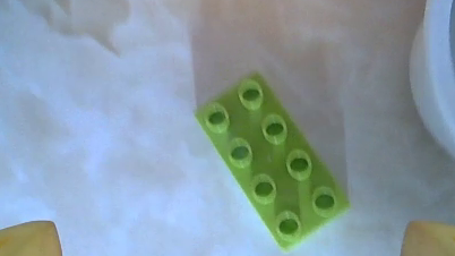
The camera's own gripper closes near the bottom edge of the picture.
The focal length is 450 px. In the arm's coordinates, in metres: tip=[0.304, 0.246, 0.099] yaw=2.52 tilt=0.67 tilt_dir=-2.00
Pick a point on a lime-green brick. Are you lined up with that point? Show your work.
Lime-green brick: pixel (271, 160)
Where the gripper would land if lowered straight down: (260, 210)
Offset right in the image ≈ 0.004 m
Offset up in the image ≈ 0.019 m
Image right, in the arm's axes = (cos(yaw), sin(yaw)) = (cos(2.52), sin(2.52)) = (-0.813, 0.582)
Image up, in the arm's axes = (-sin(yaw), cos(yaw)) = (-0.582, -0.813)
Move = offset right × image right + offset up × image up = 0.004 × (-0.813, 0.582) + 0.019 × (-0.582, -0.813) = (-0.014, -0.013) m
New position = tip + move = (0.304, 0.246) + (-0.014, -0.013) = (0.290, 0.233) m
Length of the move = √((-0.014)² + (-0.013)²) = 0.019 m
Lined up (within 0.02 m)? 0.019 < 0.02, so yes
